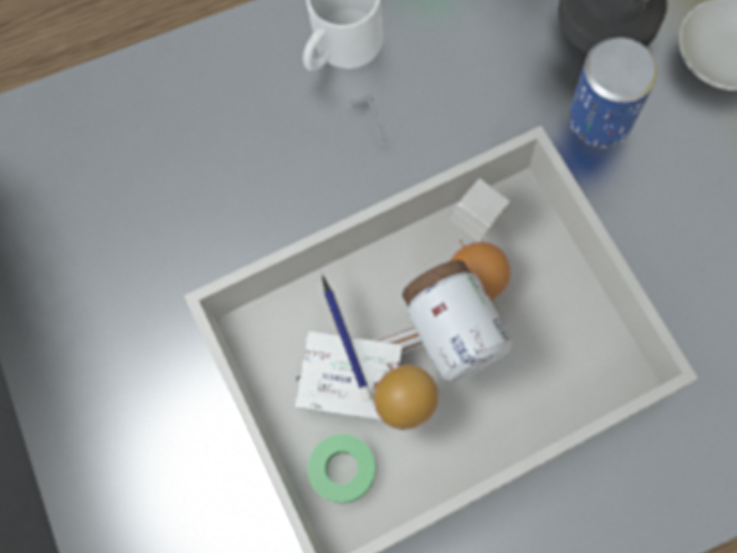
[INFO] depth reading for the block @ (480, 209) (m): 0.850
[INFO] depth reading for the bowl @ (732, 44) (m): 0.991
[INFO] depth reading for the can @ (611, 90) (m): 0.864
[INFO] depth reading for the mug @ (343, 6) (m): 1.027
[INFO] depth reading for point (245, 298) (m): 0.913
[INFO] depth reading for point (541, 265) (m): 0.924
